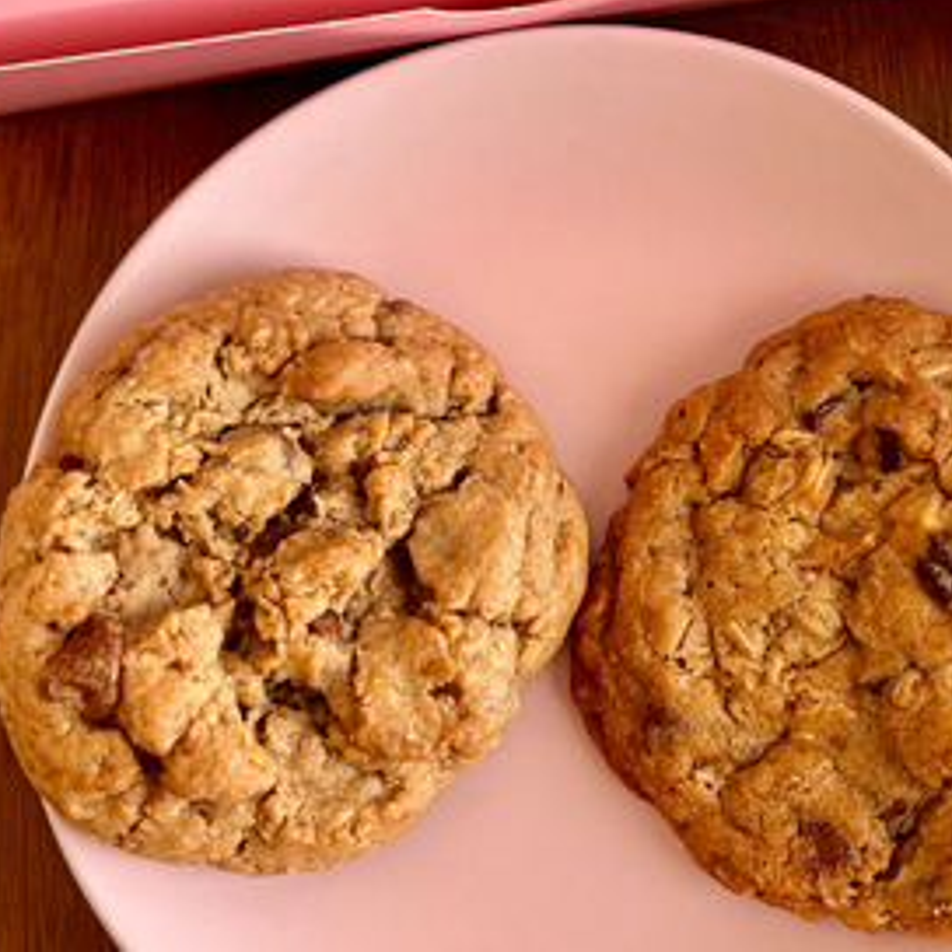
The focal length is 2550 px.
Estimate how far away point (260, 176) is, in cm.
39.4
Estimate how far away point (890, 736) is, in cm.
37.6
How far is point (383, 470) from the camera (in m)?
0.372
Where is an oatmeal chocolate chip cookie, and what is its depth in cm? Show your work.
Position in the image: (887, 628)
Edge pixels: (845, 306), (929, 929)
Span in the image = √((929 - 845)² + (929 - 306)²) = 629 px
True span ≈ 9.3 cm
Distance from the camera = focal length × true span / span in the image = 2550 × 9.3 / 629 = 37.7 cm
